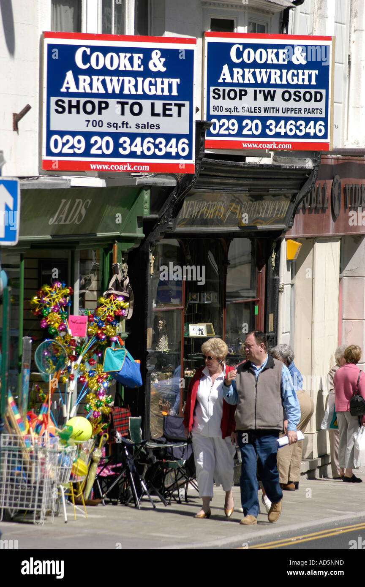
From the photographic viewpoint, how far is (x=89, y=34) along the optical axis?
19594 mm

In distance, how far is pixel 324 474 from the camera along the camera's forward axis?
1224 inches

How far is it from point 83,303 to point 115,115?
267cm

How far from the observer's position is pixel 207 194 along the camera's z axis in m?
24.5

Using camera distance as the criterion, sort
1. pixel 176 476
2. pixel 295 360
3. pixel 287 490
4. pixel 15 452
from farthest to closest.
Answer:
1. pixel 295 360
2. pixel 287 490
3. pixel 176 476
4. pixel 15 452

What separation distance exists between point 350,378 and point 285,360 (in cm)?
292

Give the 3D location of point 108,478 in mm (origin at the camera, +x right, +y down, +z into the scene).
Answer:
(-841, 2098, 20844)

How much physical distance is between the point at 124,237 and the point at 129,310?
887mm

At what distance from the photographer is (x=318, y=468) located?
3067 centimetres

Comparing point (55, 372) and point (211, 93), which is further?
point (211, 93)

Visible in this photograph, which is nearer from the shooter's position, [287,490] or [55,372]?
[55,372]

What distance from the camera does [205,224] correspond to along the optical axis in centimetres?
2509

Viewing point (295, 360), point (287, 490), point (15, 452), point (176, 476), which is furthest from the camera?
point (295, 360)

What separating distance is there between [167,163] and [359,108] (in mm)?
13148

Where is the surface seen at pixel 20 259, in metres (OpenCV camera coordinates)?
(-1.67, -0.35, 18.94)

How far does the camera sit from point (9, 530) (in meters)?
16.8

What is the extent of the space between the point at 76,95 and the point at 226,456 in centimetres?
417

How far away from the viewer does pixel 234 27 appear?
26.2 m

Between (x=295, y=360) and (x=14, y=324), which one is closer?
(x=14, y=324)

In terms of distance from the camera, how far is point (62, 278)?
20.9 metres

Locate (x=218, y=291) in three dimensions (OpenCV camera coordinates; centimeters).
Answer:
(52, -3, 2691)

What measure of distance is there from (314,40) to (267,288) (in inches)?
218

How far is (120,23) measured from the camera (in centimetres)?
2258
